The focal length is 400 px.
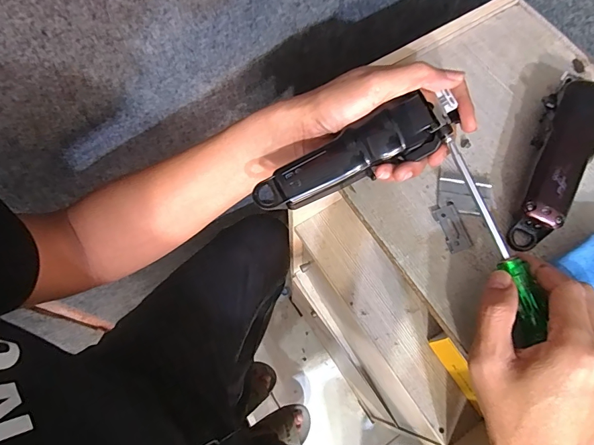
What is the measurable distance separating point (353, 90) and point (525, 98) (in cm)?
20.6

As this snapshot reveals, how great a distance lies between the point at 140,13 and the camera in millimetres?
380

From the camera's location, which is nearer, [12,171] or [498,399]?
[498,399]

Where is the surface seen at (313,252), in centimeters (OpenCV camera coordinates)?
(2.6, 4.8, 63.0)

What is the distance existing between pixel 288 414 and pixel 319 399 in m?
0.135

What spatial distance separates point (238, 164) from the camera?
0.370 m

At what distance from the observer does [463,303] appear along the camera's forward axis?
1.073ft

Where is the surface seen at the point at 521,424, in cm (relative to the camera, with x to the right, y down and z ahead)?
(14.0, 12.6, 24.9)

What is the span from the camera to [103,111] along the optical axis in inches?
17.35

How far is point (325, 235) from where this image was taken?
64.2 cm

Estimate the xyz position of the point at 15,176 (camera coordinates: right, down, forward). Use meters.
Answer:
(-0.307, -0.050, 0.445)

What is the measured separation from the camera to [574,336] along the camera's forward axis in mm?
241

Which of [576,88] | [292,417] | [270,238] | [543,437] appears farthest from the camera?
[292,417]

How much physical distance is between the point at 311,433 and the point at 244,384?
13.37 inches

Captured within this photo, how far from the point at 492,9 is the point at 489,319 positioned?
0.350 m

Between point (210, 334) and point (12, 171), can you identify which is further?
point (210, 334)

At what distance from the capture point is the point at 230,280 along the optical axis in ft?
2.221

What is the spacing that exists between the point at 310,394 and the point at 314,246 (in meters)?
0.646

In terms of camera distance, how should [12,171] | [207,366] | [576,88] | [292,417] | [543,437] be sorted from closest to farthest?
[543,437], [576,88], [12,171], [207,366], [292,417]

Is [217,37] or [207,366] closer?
[217,37]

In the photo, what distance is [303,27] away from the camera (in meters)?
0.516

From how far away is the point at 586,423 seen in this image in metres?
0.242

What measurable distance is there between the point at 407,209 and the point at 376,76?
0.119 metres
